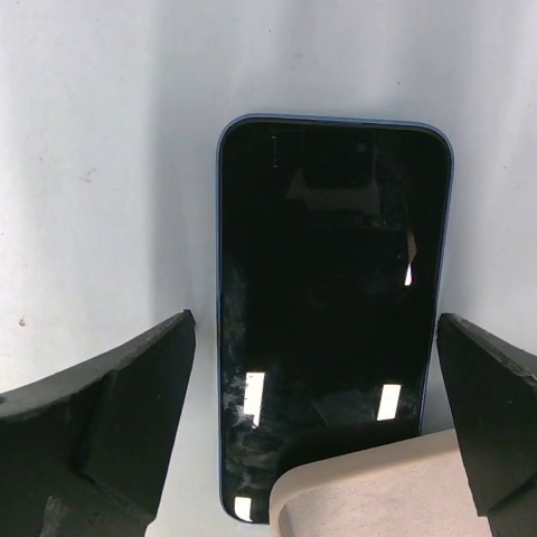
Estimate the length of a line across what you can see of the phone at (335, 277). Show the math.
True size ≈ 12.2 cm
Opposite edges: (335, 120), (335, 455)
Size in the image = 455 - 120 = 335 px
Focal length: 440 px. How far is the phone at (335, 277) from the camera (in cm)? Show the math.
Depth = focal length · true size / size in the image = 440 · 12.2 / 335 = 16.0 cm
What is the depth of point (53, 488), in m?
0.07
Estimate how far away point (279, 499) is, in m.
0.16
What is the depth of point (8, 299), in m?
0.16
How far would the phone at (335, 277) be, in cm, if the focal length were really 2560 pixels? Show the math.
Depth = focal length · true size / size in the image = 2560 · 12.2 / 335 = 93.2 cm
